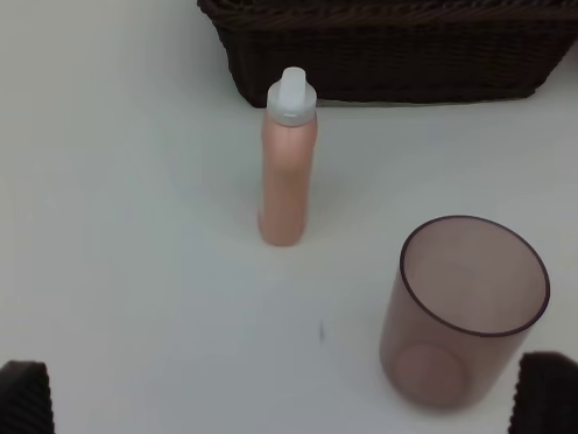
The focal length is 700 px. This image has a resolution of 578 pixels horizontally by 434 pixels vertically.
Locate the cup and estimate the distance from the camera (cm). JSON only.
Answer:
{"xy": [463, 312], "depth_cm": 40.5}

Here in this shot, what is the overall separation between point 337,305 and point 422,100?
0.663ft

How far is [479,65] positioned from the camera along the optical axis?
0.531m

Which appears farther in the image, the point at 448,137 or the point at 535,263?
the point at 448,137

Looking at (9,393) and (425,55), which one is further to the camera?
(425,55)

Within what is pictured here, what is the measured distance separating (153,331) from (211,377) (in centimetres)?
4.7

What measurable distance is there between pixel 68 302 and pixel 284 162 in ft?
0.524

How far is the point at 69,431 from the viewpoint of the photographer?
384 mm

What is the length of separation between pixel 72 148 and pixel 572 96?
398 millimetres

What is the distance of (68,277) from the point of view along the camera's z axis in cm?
44.5

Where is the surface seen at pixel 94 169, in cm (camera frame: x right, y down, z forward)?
(-13.9, -3.4, 50.3)

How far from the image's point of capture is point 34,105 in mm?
539

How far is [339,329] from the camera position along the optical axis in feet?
1.432

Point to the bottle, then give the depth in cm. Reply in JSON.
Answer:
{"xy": [288, 163], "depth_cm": 41.3}

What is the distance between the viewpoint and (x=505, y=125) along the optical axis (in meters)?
0.561

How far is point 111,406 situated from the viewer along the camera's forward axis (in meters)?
0.395

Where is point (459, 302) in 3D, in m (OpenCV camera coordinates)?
(0.096, 0.048, 0.404)

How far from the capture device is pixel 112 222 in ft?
1.559

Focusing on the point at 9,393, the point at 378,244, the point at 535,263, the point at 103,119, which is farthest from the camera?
the point at 103,119
